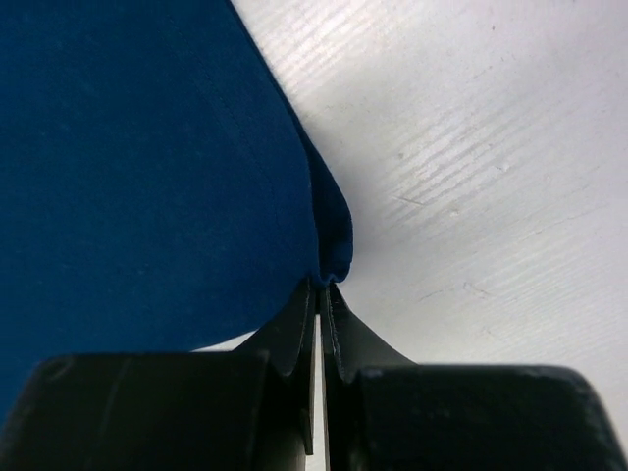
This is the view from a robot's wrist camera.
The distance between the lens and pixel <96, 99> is 15 cm.
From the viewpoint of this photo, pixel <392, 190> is 15 cm away.
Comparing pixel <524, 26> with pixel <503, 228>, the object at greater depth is pixel <503, 228>.
